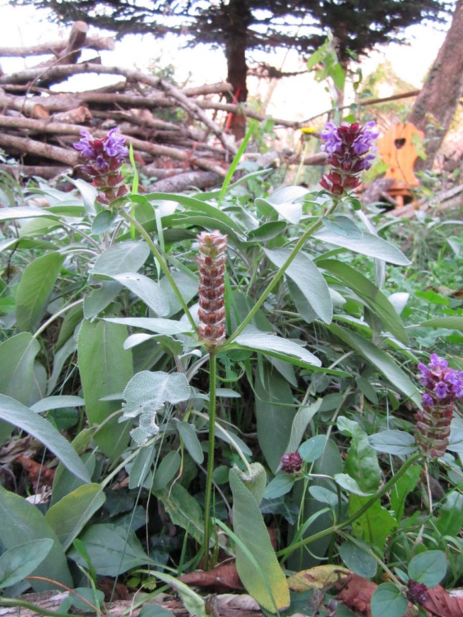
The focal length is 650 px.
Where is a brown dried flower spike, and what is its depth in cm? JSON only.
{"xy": [211, 287], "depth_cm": 26.8}
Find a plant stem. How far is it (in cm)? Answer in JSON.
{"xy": [210, 458], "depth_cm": 28.6}
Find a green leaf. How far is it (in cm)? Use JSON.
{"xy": [257, 549], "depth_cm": 28.6}
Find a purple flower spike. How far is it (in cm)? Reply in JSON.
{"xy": [104, 164], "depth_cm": 31.3}
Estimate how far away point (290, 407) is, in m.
0.374
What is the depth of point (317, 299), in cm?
32.7
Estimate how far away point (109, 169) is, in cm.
31.5
